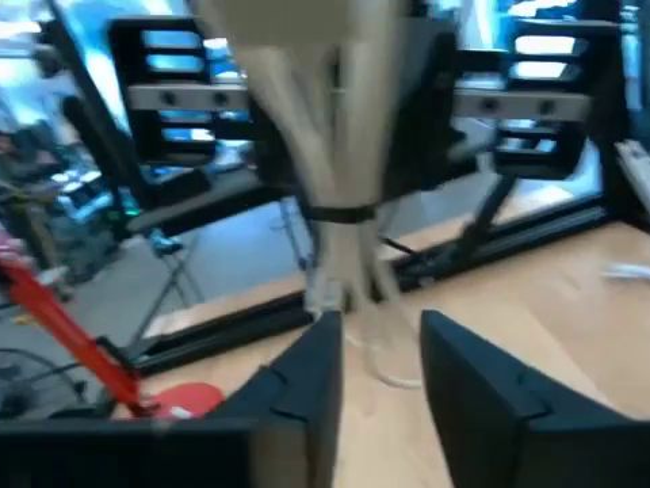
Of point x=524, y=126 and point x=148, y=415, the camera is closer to point x=524, y=126.
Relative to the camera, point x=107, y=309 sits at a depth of 356.5 centimeters.
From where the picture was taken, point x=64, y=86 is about 86.8 centimeters away.
